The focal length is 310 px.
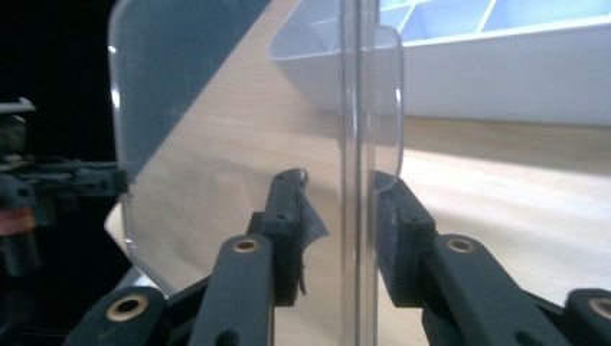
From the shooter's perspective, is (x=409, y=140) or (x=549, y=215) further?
(x=409, y=140)

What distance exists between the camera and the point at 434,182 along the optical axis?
0.217 m

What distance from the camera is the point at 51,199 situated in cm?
26.9

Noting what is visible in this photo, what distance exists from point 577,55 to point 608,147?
0.067m

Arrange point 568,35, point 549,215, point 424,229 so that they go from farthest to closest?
point 549,215 → point 568,35 → point 424,229

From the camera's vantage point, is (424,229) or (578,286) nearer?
(424,229)

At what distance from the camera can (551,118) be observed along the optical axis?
0.607 ft

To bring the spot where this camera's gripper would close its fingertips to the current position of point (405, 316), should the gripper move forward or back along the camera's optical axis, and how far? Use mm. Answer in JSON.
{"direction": "forward", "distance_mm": 78}

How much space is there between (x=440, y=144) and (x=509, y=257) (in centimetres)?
9.0

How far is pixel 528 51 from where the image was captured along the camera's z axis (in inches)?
5.90

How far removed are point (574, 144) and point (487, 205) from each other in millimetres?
59

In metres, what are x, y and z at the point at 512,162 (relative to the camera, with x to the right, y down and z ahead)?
(0.130, -0.007, 0.195)

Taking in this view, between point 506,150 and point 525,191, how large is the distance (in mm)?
31

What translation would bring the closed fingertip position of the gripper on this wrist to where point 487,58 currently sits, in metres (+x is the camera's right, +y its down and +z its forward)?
(0.088, -0.067, 0.053)

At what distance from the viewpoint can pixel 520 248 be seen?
17.0cm

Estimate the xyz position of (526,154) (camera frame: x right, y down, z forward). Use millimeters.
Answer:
(138, -11, 193)

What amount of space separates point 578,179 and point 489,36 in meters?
0.094

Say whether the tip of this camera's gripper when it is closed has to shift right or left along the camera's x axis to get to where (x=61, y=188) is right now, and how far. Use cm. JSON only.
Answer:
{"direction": "left", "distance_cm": 21.9}

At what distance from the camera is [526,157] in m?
0.192

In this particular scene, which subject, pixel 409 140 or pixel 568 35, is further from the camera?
pixel 409 140

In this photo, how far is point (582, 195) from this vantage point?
167mm

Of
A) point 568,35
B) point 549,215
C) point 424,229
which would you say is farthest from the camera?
point 549,215

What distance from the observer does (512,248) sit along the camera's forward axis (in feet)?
0.564

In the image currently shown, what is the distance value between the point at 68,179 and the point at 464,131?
328 mm

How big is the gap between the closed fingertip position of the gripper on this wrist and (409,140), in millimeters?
157

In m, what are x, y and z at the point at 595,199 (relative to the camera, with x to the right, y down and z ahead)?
(0.152, 0.014, 0.163)

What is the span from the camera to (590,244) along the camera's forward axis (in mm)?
155
